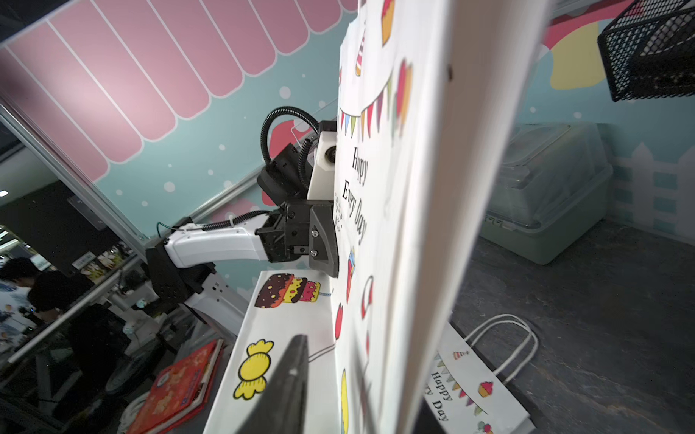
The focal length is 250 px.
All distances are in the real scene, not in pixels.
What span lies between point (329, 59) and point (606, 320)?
795 millimetres

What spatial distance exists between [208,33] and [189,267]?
0.553m

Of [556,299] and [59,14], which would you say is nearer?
[556,299]

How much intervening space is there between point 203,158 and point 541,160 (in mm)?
801

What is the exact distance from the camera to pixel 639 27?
256 mm

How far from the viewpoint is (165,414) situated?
0.724 m

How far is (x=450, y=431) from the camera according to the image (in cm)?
40.7

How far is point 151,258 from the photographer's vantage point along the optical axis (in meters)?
0.414

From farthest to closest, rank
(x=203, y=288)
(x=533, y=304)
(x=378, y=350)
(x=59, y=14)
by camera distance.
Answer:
(x=59, y=14)
(x=533, y=304)
(x=203, y=288)
(x=378, y=350)

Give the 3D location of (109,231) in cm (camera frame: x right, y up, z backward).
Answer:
(-75.6, -4.4, -78.7)

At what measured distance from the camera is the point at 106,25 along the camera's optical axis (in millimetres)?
569

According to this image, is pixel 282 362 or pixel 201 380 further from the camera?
pixel 201 380

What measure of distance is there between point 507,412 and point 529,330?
0.138 m

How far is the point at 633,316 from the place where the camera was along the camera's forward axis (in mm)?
417

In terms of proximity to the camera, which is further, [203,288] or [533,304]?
[533,304]

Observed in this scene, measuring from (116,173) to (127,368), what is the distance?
1.308 meters

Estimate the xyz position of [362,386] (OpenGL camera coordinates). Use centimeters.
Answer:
(0.5, -5.7, -9.3)

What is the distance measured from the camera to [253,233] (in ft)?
1.265

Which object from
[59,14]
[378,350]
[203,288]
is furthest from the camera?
[59,14]

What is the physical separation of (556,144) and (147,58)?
0.925 meters

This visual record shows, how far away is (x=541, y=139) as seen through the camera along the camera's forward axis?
0.510m

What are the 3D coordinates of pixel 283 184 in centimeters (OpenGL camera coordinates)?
(-8.7, 4.2, -34.2)

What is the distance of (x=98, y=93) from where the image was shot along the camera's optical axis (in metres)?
0.602
